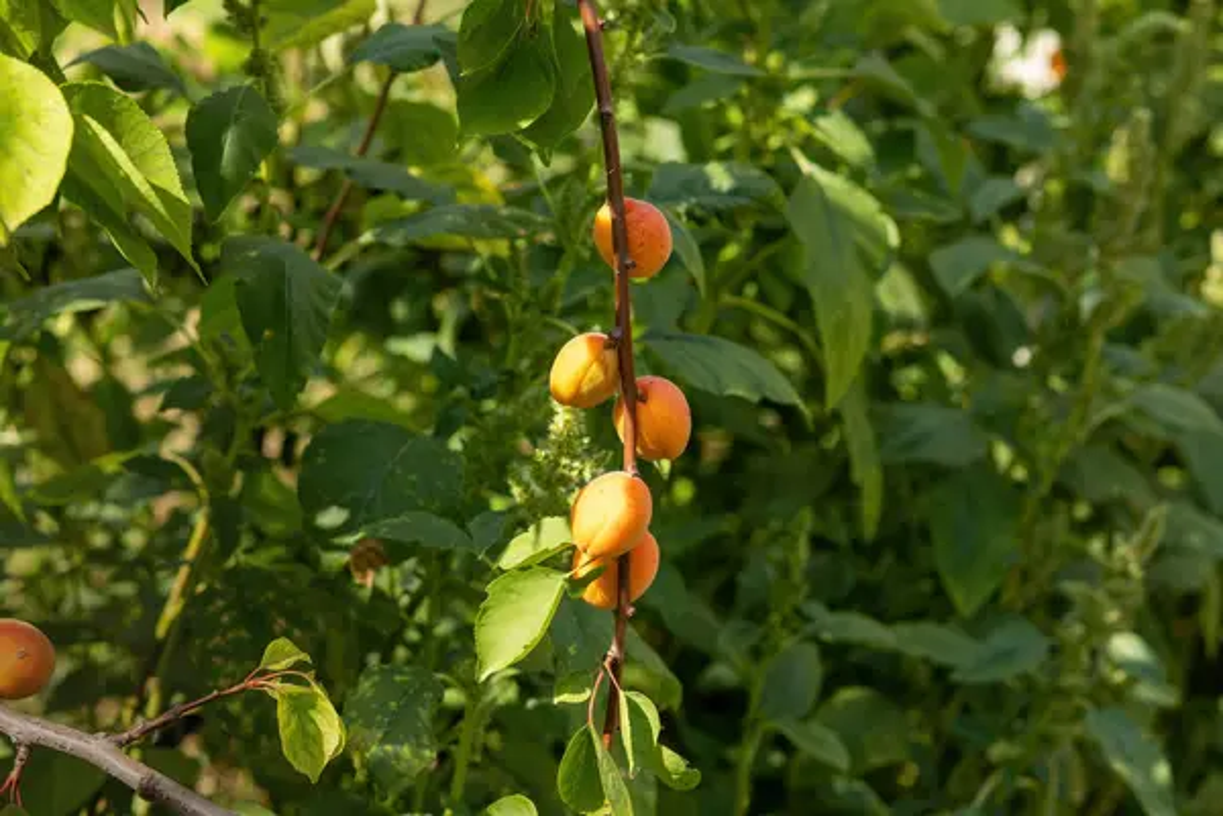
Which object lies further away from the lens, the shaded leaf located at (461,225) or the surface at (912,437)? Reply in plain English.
The farther one is the surface at (912,437).
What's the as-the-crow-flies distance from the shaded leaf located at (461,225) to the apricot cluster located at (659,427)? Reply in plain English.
The distance is about 0.9 feet.
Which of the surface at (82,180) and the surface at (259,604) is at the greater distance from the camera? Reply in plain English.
My answer is the surface at (259,604).
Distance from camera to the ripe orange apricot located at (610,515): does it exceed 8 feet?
no
